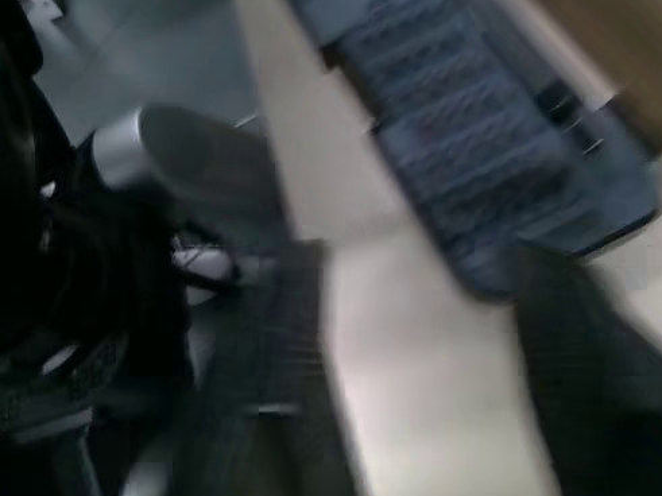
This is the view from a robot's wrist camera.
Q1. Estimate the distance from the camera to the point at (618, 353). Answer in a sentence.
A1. The point at (618, 353) lies at roughly 6.6 centimetres from the camera.

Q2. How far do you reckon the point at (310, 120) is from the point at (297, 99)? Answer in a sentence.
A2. Going straight from the point at (310, 120) to the point at (297, 99) covers 1.3 centimetres.

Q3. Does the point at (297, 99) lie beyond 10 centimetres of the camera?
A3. Yes

